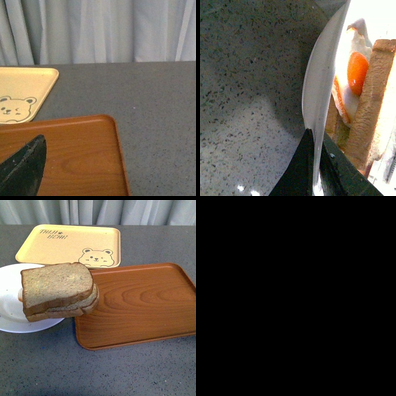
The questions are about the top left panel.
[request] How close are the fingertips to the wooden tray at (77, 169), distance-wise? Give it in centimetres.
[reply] about 30.1 cm
